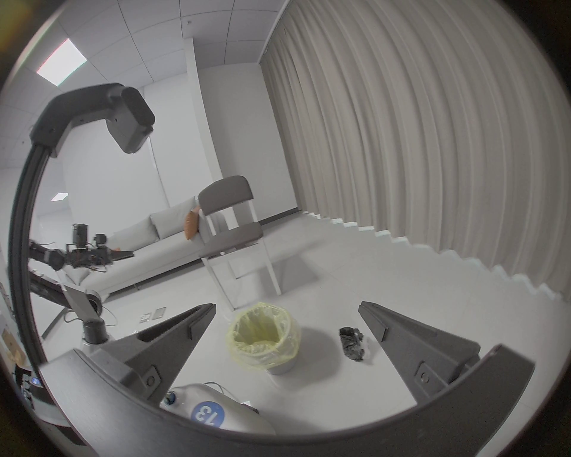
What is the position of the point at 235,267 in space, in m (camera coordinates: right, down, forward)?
(-0.486, 0.372, 1.461)

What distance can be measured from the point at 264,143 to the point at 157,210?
1989 millimetres

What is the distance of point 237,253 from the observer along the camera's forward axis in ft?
2.685

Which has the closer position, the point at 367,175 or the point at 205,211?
the point at 205,211

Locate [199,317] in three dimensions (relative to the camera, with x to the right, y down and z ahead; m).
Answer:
(-0.045, 0.046, 0.068)

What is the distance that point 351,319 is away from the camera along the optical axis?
0.651 meters

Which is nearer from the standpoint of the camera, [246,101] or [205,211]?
[205,211]

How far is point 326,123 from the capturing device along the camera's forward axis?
1.354 m

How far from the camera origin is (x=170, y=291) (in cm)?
126.3

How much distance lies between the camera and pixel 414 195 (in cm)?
86.1

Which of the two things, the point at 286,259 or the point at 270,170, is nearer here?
the point at 286,259

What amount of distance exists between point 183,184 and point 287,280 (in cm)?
208.4

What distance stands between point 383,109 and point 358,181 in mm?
665

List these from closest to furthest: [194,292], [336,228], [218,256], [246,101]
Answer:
[218,256]
[194,292]
[336,228]
[246,101]

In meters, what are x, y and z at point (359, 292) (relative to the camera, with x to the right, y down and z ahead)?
(0.426, 0.357, 0.790)

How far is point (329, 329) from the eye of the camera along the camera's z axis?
63.7 centimetres

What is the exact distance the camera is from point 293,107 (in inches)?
68.05

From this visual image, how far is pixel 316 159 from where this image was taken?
5.858 ft

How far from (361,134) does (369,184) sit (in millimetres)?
452

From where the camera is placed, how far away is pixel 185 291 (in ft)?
3.993

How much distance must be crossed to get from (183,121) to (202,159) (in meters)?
0.705

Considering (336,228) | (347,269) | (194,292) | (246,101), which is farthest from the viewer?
(246,101)

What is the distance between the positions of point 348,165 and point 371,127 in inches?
18.49
